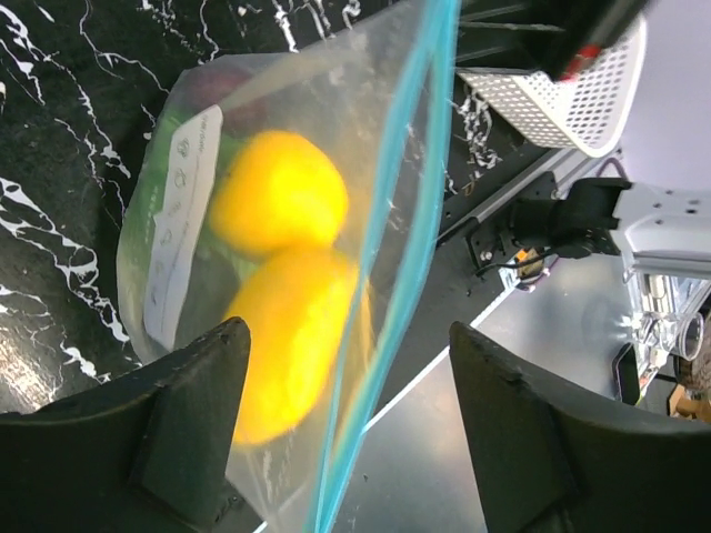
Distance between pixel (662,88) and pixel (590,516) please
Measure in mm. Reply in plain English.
Measured point to point, pixel (662,88) and pixel (590,516) are 778 millimeters apart.
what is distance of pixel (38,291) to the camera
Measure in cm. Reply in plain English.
Pixel (38,291) appears at a camera distance of 30.6 centimeters.
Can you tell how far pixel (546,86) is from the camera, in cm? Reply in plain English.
Seen from the camera, pixel (546,86) lies at a depth of 60.2 centimeters.
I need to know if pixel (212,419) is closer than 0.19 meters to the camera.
Yes.
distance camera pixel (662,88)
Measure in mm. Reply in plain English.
Pixel (662,88) sits 641 millimeters from the camera.
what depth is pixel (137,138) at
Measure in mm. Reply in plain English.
The camera sees pixel (137,138) at a depth of 331 millimeters.
